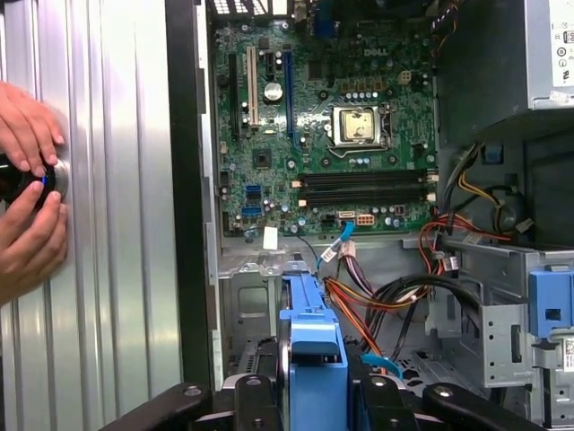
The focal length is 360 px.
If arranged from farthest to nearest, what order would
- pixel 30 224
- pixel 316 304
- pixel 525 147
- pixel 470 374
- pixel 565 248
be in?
pixel 525 147 > pixel 30 224 > pixel 470 374 > pixel 565 248 > pixel 316 304

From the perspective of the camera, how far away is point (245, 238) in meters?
0.401

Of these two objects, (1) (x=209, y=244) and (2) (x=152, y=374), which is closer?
(1) (x=209, y=244)

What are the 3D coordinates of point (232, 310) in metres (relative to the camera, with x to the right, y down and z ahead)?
(-0.063, 0.105, 0.414)

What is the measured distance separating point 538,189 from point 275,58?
0.323 m

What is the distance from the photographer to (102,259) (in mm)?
416

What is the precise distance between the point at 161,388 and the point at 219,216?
0.217m

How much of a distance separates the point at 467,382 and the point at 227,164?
1.099 ft

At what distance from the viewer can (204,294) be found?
0.245 meters

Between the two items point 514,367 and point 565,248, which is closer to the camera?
point 514,367

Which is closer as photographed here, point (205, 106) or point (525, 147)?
point (205, 106)

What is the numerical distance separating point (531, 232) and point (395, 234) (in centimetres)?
14.9

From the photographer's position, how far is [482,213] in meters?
0.407

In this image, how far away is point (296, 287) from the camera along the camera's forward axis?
0.203m

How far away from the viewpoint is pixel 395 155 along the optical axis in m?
0.398

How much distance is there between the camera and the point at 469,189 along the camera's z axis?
0.357m

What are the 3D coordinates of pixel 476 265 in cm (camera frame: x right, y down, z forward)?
(17.5, 4.2, 32.4)

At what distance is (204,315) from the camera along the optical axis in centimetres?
24.5

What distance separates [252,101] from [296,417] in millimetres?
333

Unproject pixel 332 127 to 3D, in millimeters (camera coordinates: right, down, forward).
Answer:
(51, -102, 394)

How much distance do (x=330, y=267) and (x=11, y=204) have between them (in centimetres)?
34.9

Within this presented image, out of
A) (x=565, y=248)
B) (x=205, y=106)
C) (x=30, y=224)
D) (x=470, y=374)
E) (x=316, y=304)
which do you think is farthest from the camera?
(x=30, y=224)

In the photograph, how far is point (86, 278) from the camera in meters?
0.416
